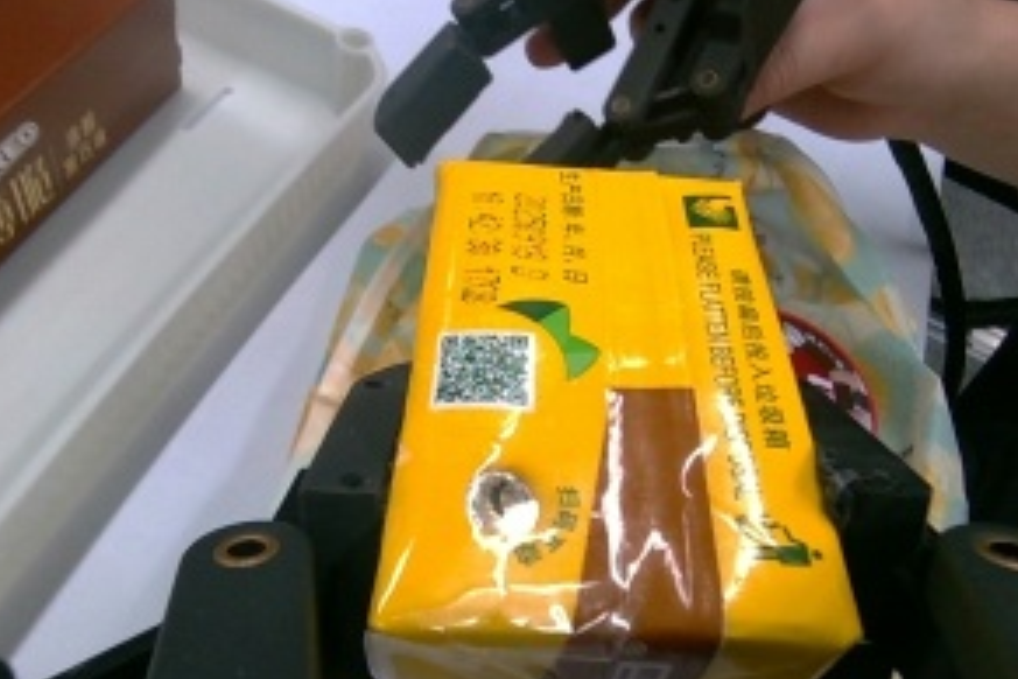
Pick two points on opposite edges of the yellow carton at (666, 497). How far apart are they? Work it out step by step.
Actual size ≈ 4.2 cm
Edge pixels: (393, 497), (820, 497)
Apparent size = 820 - 393 = 427 px
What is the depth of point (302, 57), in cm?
33.9
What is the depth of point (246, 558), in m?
0.07
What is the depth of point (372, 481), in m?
0.08
